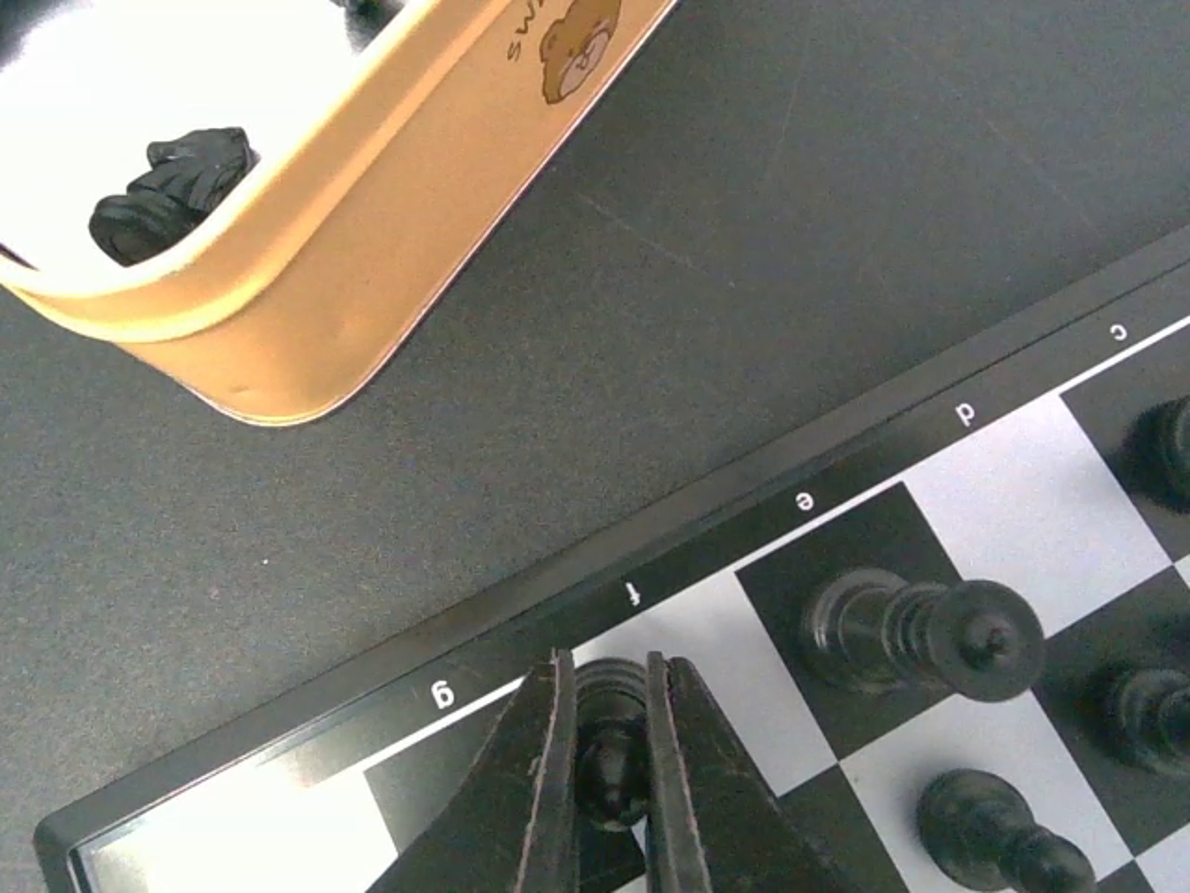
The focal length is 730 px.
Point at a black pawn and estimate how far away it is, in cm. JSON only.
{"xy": [882, 633], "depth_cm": 8.8}
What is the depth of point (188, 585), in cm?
12.6
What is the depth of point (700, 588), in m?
0.112
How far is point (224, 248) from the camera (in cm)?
8.3
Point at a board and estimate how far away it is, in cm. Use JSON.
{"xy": [1001, 469], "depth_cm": 11.7}
